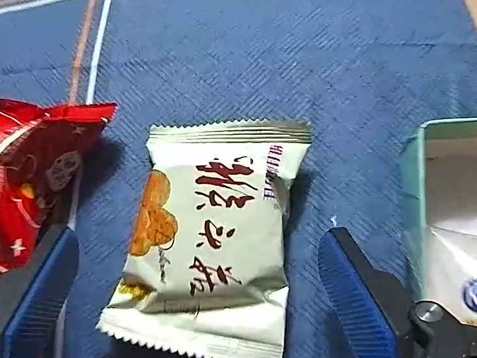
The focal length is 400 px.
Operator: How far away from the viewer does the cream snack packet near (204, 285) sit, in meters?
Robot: 0.126
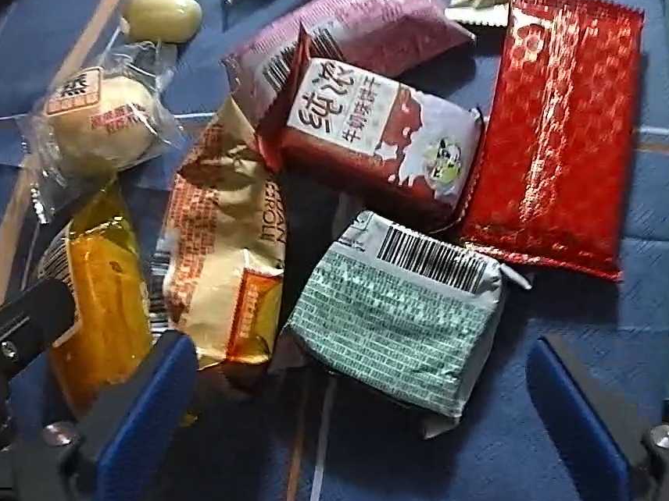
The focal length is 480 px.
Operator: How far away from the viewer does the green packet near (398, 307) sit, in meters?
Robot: 0.143
